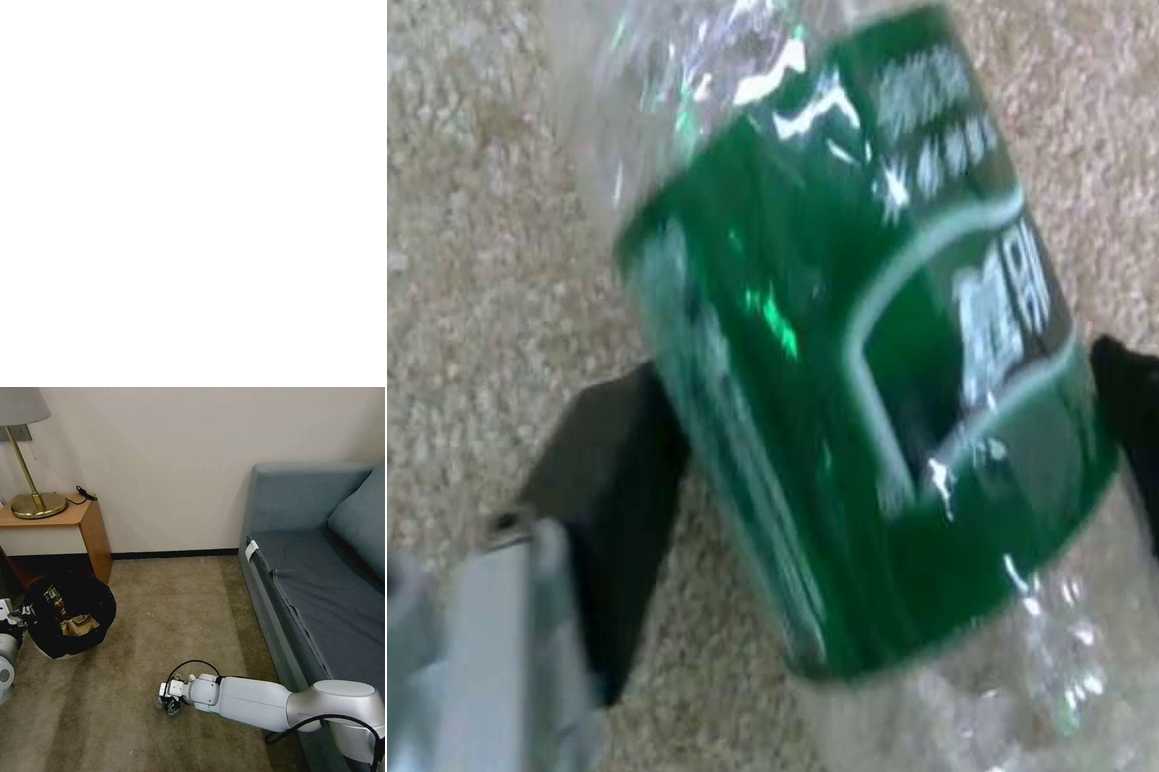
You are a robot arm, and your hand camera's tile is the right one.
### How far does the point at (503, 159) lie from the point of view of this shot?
12.6 centimeters, roughly.

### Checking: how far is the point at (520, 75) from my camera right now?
It's roughly 12.7 centimeters from the lens.

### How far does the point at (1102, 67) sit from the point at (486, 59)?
Looks like 13.9 centimeters.

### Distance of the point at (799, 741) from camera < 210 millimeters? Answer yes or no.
Yes

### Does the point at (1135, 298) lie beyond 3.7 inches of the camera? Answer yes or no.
Yes

